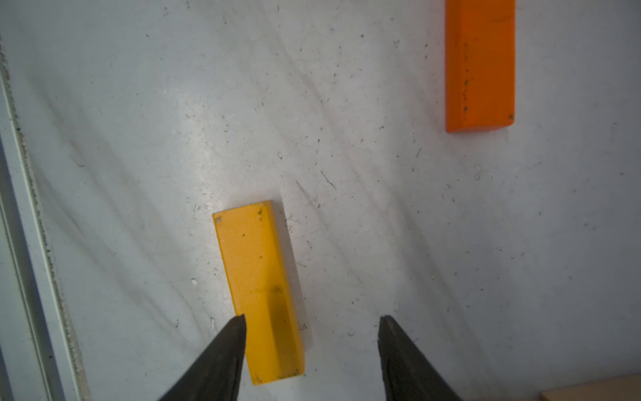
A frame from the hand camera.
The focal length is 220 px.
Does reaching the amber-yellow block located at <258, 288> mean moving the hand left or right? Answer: Left
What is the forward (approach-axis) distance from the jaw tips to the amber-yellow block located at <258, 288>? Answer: 2.4 centimeters
